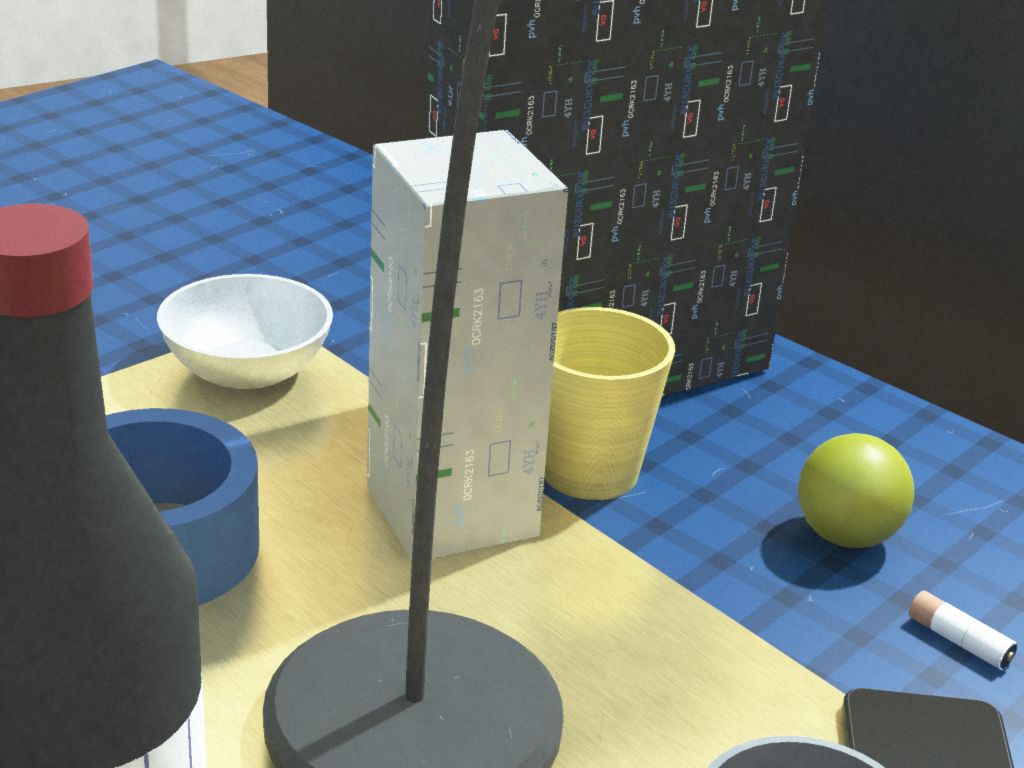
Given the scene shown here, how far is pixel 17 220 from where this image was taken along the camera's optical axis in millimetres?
429

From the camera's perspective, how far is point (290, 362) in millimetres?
913

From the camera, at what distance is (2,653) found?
1.481ft

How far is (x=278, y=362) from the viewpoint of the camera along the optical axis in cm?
90.7

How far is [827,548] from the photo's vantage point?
2.773ft

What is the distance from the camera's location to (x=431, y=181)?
2.409ft

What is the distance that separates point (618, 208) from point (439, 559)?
0.206 meters

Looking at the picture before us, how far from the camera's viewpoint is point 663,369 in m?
0.835

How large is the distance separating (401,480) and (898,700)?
9.83 inches

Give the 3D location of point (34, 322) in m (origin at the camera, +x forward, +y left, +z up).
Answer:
(0.423, 0.120, 0.015)

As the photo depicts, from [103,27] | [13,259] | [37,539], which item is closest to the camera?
[13,259]

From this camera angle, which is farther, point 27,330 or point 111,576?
point 111,576

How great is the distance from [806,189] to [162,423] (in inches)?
20.03

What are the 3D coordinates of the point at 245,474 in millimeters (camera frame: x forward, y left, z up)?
(782, 123, -42)

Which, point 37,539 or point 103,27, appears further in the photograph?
point 103,27

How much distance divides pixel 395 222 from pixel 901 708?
1.007 feet

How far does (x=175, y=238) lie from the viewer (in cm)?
109.6
